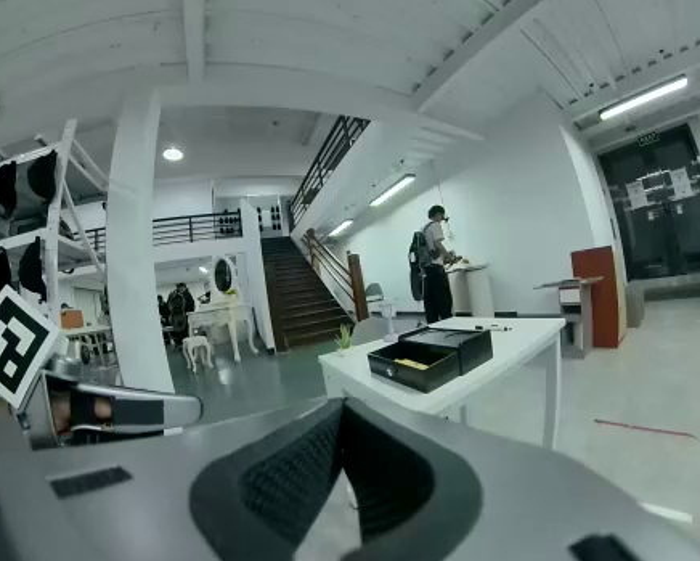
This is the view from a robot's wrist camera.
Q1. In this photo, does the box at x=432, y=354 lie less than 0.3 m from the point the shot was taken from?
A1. nope

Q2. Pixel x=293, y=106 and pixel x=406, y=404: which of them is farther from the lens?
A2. pixel x=293, y=106

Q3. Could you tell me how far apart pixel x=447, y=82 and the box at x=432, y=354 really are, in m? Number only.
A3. 2.46

